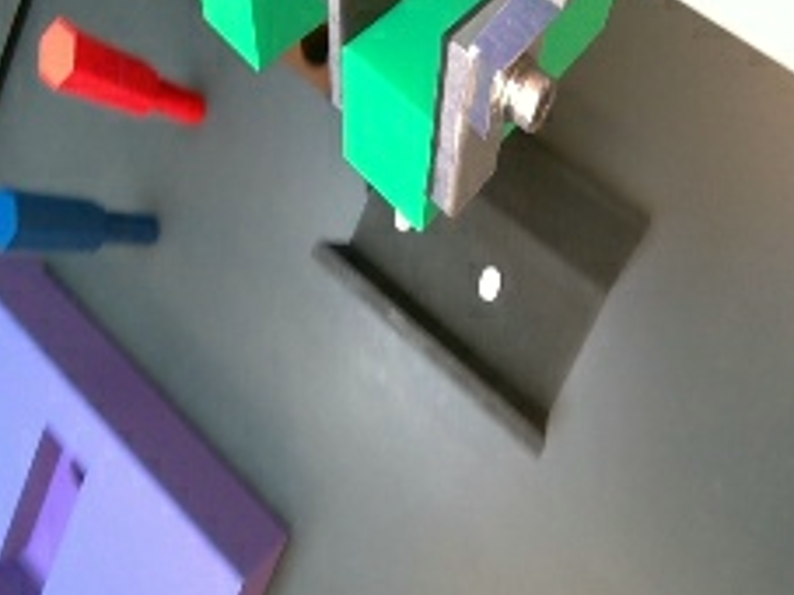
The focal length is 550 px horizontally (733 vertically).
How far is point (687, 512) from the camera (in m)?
0.252
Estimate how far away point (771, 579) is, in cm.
24.2
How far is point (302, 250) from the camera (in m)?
0.314
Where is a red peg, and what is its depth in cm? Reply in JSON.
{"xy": [71, 61], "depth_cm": 23.9}
